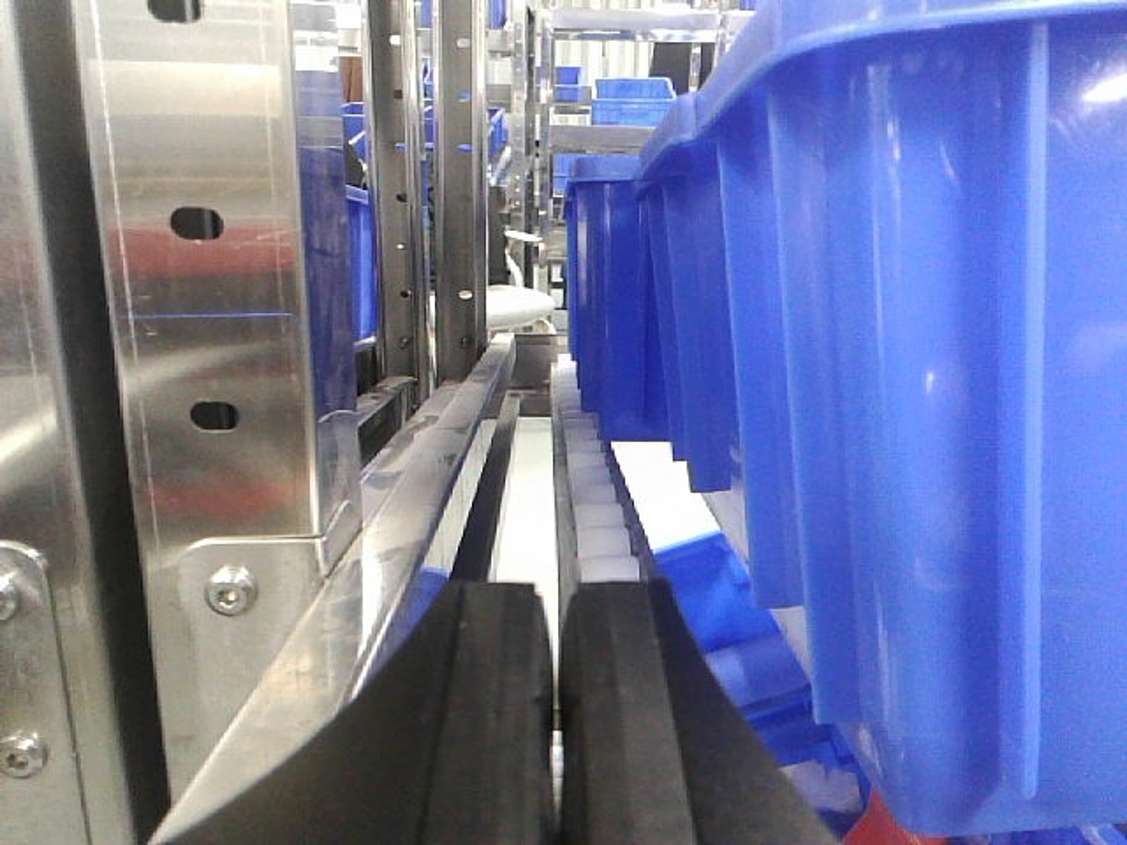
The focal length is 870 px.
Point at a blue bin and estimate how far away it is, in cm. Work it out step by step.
Position in the image: (617, 344)
Endpoints: (599, 155), (624, 439)
Size in pixels = sqrt((624 - 599)^2 + (439 - 155)^2) = 285 px
Physical size: about 16.9 cm
Distance from the camera = focal length * physical size / size in pixels = 870 * 16.9 / 285 = 51.6 cm
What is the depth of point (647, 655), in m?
0.090
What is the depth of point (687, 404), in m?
0.369
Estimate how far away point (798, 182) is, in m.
0.183
